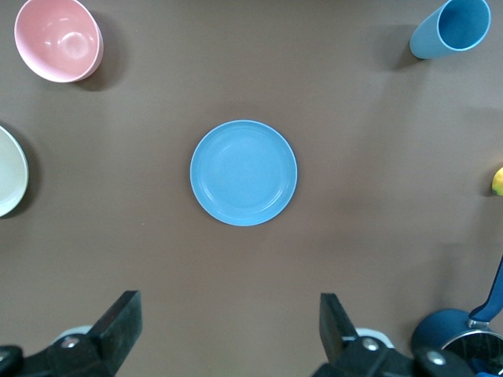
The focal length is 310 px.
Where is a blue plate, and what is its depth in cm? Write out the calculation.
Pixel: (244, 165)
Opposite edges: (190, 173), (296, 173)
Apparent size = 296 − 190 = 106 px
Real size ≈ 20.0 cm
Depth = focal length × real size ÷ apparent size = 310 × 20.0 ÷ 106 = 58.5 cm
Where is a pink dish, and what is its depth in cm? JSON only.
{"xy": [58, 38], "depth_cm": 52.6}
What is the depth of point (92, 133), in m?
0.57
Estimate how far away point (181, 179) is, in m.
0.59
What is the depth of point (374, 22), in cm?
53.9
